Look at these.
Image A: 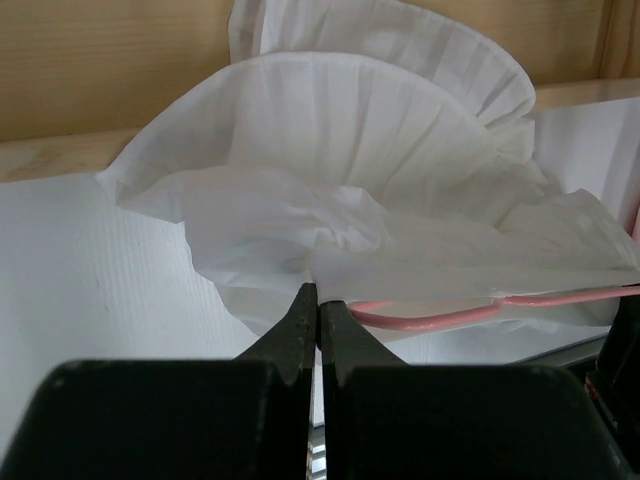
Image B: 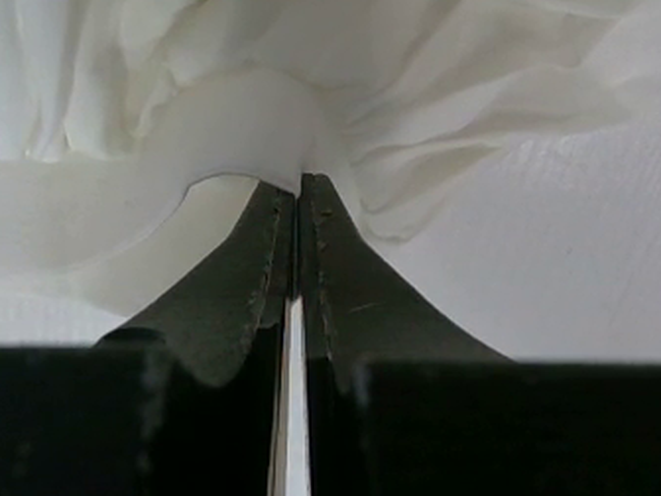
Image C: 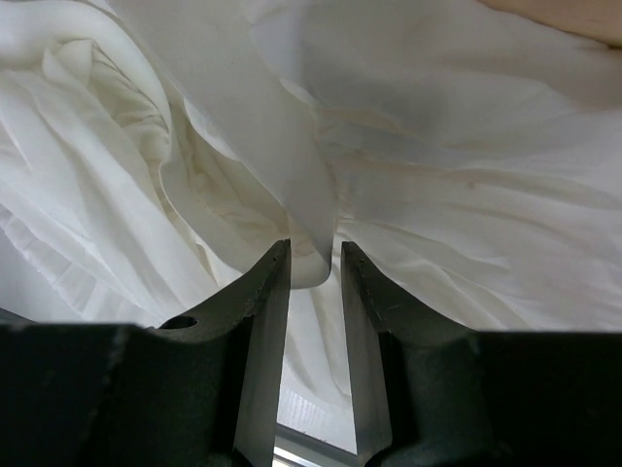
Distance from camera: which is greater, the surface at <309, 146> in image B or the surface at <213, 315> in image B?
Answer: the surface at <309, 146> in image B
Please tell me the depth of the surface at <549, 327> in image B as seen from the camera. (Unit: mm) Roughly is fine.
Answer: roughly 230 mm
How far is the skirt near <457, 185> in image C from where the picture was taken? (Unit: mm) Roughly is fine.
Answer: roughly 177 mm
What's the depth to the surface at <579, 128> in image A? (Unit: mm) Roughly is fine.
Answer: roughly 396 mm
